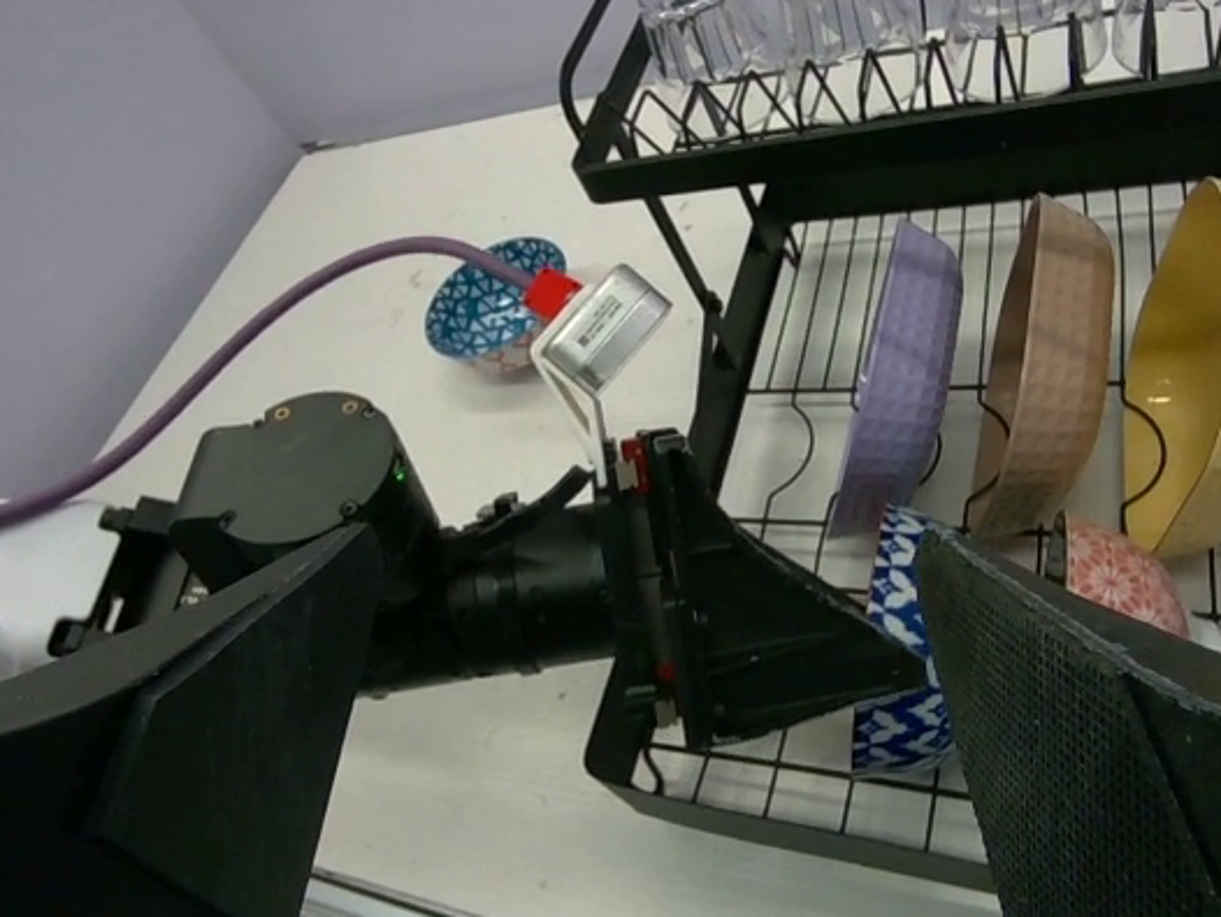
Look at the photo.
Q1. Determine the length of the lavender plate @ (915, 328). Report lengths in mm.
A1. 134 mm

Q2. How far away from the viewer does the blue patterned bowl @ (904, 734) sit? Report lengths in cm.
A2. 32.5 cm

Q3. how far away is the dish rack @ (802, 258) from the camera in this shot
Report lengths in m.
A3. 0.628 m

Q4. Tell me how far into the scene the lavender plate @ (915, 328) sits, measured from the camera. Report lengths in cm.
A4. 37.5 cm

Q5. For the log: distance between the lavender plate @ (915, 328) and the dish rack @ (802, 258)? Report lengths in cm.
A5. 26.1 cm

